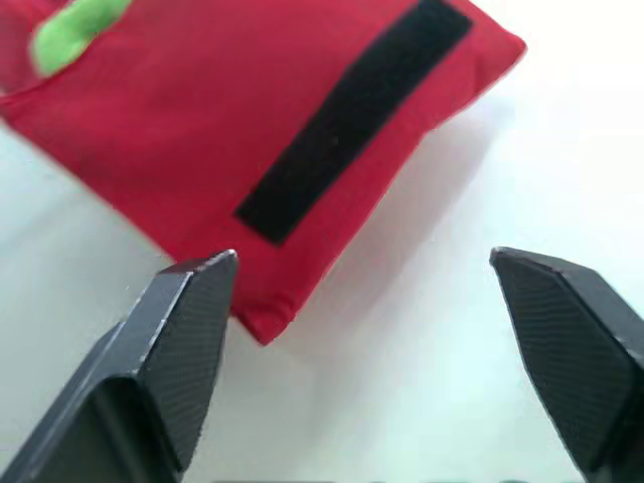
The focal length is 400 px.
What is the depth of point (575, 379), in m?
0.070
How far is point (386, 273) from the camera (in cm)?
16.0
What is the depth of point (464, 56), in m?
0.163
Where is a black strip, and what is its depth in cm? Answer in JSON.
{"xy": [398, 59], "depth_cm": 15.2}
